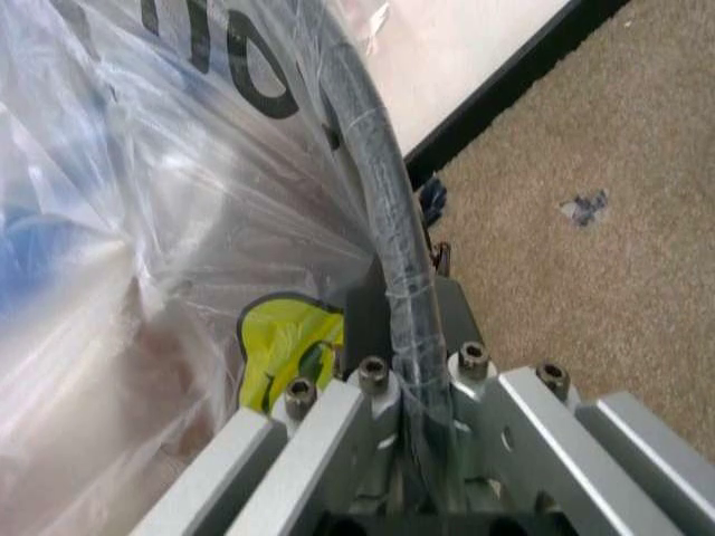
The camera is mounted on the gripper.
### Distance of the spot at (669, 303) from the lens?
Approx. 318 mm.

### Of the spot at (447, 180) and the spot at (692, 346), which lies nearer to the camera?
The spot at (692, 346).

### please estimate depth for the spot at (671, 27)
Approx. 389 mm.

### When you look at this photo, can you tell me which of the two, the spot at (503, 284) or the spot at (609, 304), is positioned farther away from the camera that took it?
The spot at (503, 284).

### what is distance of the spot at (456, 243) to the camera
Approx. 469 mm.

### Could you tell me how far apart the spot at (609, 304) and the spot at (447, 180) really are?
Approx. 230 mm.

